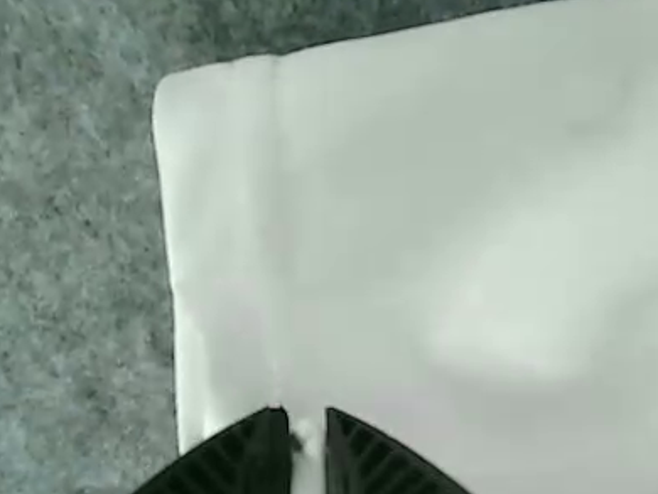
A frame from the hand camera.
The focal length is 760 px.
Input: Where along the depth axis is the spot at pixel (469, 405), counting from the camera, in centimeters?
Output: The spot at pixel (469, 405) sits about 14.6cm away.
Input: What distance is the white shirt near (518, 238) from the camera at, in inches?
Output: The camera is 5.5in from the white shirt near (518, 238).
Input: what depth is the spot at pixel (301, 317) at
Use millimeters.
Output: Around 143mm.
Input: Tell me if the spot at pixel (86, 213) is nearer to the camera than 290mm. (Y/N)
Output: Y
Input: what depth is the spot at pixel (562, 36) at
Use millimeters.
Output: The depth is 131mm.
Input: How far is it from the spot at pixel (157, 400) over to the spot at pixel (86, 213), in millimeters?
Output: approx 43mm
